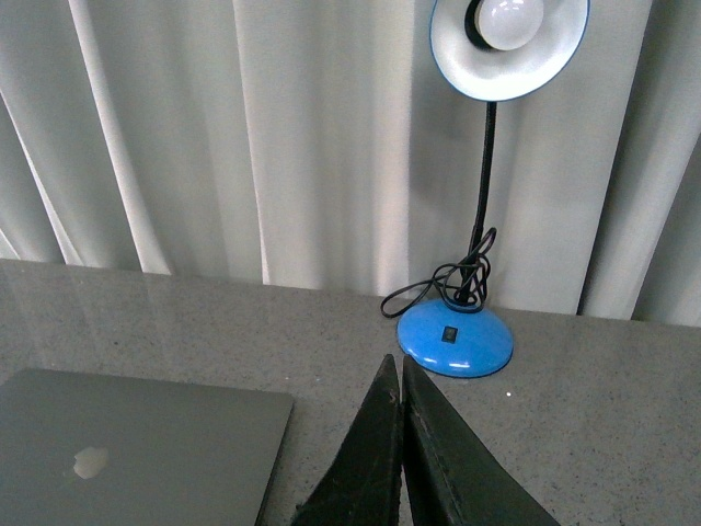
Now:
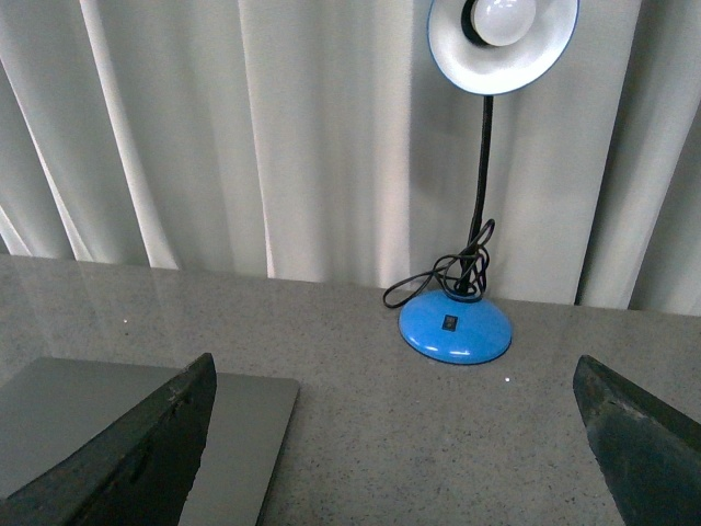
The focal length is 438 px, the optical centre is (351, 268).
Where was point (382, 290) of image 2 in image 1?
[380, 299]
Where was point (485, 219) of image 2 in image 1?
[487, 228]
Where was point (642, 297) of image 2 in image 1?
[646, 308]
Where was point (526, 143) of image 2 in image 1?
[529, 149]
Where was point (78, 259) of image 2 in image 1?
[68, 263]
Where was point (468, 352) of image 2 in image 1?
[468, 364]
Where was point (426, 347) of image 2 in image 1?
[425, 359]
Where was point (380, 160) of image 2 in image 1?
[379, 165]
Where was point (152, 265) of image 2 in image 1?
[144, 270]
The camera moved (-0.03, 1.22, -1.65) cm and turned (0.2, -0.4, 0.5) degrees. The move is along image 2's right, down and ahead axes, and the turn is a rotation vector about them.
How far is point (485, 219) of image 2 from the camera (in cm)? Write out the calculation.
Same point in image 1: (487, 228)
Lens distortion: small
With the camera's turn undone = (487, 228) rotated by (-0.2, 0.4, -0.5) degrees = (490, 228)
Parallax in y = 228 - 219 = 9 px, too small to triangulate
Depth by eye: about 57.1 cm
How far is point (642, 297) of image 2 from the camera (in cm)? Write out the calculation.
Same point in image 1: (646, 308)
Lens distortion: small
With the camera's turn undone = (646, 308) rotated by (-0.2, 0.4, -0.5) degrees = (651, 307)
Parallax in y = 307 - 297 = 10 px
Pixels from centre = 307 - 268 = 39 px
Depth = (focal length * move down - pixels from centre * move ahead) / parallax = (438 * 1.22 - 39 * (-1.65)) / 10 = (534.36 - (-64.35)) / 10 = 598.71 / 10 = 59.9 cm
